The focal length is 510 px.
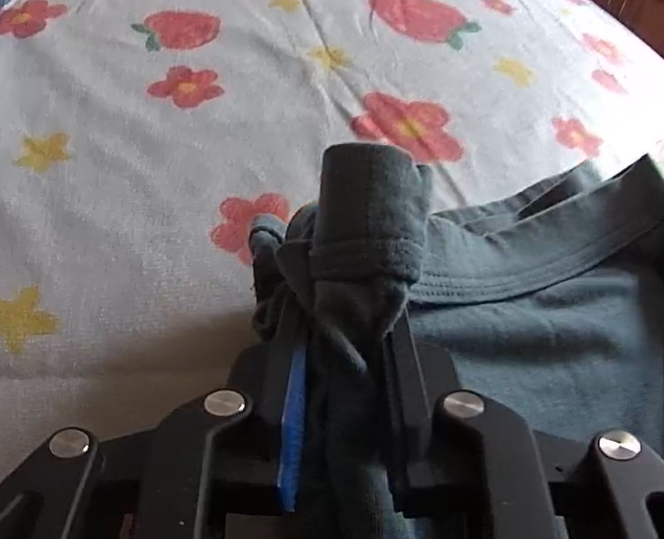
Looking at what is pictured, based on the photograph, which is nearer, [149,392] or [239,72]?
[149,392]

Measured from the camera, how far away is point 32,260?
15.7 cm

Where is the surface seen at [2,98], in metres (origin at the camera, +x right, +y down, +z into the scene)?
(-0.162, -0.076, 0.201)

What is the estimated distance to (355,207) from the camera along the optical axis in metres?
0.112

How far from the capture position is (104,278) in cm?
16.0

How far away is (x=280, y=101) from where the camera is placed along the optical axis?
235 millimetres

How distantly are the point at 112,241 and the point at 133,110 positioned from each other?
2.98 inches

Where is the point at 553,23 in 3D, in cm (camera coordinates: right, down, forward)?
(19.1, -20.5, 37.2)

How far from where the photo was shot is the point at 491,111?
0.264m

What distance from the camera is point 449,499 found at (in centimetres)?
7.3

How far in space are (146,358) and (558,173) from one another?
0.209 metres

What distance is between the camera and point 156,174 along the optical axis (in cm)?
19.2

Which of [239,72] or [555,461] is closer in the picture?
[555,461]

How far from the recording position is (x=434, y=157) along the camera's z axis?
23.0 cm

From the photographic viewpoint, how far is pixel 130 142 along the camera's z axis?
20.0 cm

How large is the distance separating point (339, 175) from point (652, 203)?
6.37 inches

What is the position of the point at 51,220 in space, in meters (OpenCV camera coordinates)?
(-0.104, -0.015, 0.169)

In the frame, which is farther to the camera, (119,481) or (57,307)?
(57,307)

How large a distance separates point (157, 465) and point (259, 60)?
23.3 centimetres

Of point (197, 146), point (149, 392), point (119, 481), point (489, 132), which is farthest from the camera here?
point (489, 132)

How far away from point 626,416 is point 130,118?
9.23 inches

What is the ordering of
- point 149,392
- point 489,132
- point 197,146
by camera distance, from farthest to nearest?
point 489,132 → point 197,146 → point 149,392

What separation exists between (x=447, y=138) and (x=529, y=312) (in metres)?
0.107
